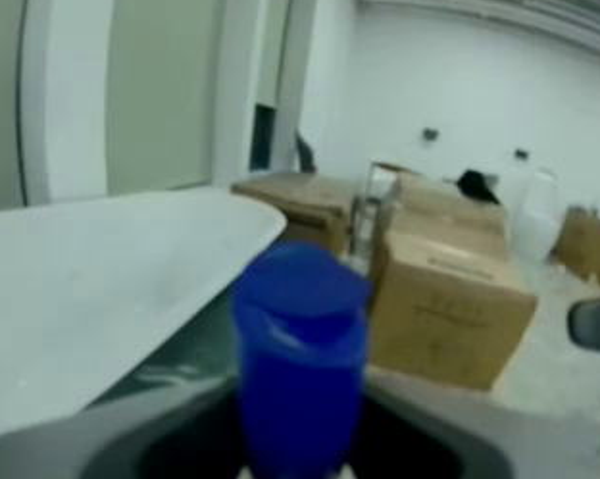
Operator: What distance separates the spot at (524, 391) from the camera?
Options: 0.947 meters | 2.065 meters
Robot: 0.947 meters
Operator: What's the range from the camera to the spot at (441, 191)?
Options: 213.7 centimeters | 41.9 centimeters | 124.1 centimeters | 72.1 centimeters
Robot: 124.1 centimeters
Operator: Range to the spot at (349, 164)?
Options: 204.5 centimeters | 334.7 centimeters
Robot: 334.7 centimeters
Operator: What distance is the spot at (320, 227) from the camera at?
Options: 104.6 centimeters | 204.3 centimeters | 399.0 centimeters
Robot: 104.6 centimeters
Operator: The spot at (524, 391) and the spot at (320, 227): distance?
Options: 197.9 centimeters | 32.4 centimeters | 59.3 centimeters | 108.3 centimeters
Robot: 108.3 centimeters
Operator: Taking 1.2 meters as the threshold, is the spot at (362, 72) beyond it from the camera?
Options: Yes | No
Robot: Yes
